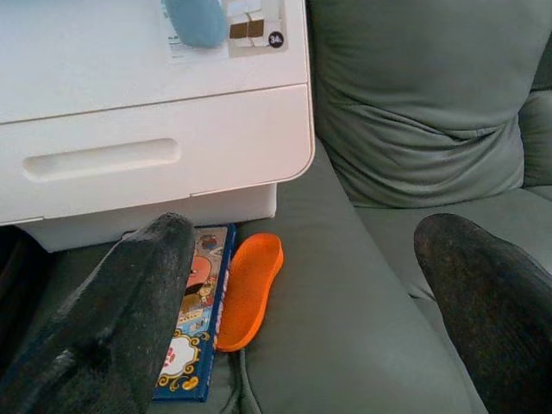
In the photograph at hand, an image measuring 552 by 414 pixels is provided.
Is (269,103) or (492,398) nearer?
(492,398)

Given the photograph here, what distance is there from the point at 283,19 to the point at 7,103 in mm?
225

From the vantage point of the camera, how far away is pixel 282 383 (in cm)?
30.1

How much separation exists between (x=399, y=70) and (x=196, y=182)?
1.664 feet

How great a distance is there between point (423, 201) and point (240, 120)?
0.56m

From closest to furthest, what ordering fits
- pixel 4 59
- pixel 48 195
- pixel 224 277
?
pixel 4 59
pixel 48 195
pixel 224 277

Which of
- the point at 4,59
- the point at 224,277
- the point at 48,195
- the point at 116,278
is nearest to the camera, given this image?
the point at 116,278

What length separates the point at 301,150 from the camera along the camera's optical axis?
0.32 meters

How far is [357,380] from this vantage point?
0.31 metres

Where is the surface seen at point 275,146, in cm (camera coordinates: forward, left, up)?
(31.0, 0.0, 5.1)

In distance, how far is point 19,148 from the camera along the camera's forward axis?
28.3cm

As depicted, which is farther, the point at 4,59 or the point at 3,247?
the point at 3,247

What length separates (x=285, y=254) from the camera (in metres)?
0.40

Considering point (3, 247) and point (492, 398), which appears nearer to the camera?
point (492, 398)

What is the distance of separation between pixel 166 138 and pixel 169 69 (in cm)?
5.6

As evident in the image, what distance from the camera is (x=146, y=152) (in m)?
0.30

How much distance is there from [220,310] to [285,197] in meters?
0.21

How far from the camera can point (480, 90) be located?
689 mm

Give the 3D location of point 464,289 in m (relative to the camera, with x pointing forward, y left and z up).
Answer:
(0.078, -0.043, -0.020)

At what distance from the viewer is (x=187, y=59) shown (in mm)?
272

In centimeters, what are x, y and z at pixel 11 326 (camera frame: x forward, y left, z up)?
(43.4, 33.2, -15.6)

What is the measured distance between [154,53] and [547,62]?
88.8 cm

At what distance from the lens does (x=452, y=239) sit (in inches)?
3.37
